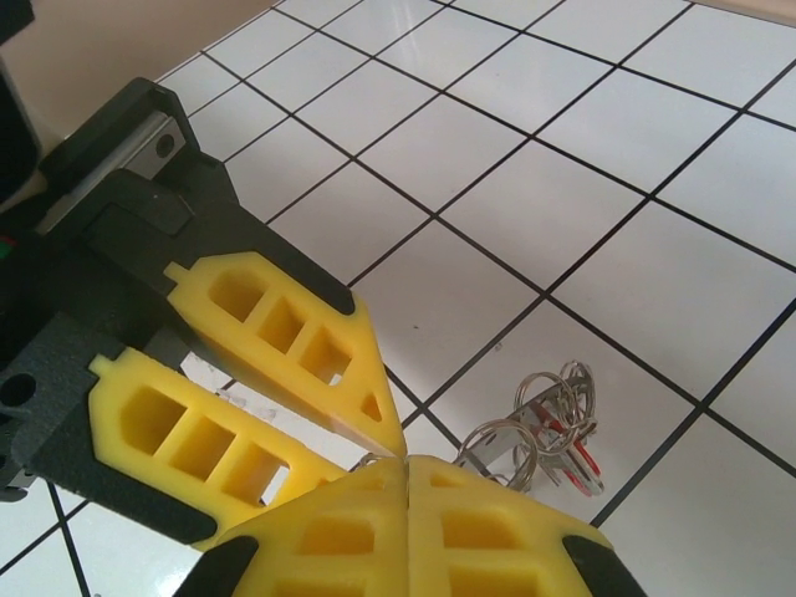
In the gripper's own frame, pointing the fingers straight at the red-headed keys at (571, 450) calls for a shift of 82 mm right and 97 mm down.
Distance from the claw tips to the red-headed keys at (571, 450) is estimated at 170 mm.
